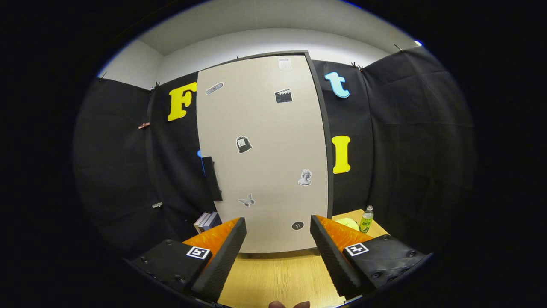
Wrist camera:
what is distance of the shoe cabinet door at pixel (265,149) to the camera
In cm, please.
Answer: 36.0 cm
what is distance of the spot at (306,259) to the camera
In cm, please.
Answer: 47.2 cm
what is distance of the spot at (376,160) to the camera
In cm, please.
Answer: 94.0 cm
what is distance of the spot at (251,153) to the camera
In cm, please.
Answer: 36.0 cm
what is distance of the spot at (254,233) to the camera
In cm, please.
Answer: 40.6 cm
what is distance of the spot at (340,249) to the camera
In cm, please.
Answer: 6.6 cm
